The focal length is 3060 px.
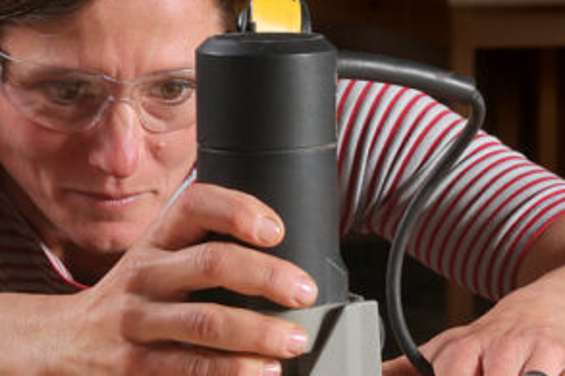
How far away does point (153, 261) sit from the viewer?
66.0 inches

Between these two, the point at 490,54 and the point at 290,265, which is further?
the point at 490,54

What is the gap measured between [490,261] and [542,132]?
15.6 ft

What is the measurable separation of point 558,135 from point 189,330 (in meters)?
5.82

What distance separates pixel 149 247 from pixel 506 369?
0.24m

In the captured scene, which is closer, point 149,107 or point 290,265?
point 290,265

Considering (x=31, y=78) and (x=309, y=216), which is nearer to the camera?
(x=309, y=216)

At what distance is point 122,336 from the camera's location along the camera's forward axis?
173 centimetres

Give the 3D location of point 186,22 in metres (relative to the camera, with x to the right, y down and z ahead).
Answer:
(-0.07, -0.12, 2.18)

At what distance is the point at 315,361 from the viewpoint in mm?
1643

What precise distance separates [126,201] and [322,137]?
0.59 metres

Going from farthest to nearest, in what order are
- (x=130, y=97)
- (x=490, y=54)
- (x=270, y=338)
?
(x=490, y=54)
(x=130, y=97)
(x=270, y=338)

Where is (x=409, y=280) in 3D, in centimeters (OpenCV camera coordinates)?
(32, 23, 771)

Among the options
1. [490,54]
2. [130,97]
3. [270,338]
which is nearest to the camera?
[270,338]

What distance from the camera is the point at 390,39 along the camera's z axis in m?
7.41

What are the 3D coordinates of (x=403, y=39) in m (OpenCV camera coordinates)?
(0.29, -0.36, 7.34)

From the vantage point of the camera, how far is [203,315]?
1.63 meters

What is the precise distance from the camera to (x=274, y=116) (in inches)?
63.1

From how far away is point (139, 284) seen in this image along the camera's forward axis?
170cm

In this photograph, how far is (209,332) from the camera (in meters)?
1.63

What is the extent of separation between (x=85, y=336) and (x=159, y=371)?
0.07 meters

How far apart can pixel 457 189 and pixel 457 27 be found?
3.46 metres

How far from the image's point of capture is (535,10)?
6115 mm
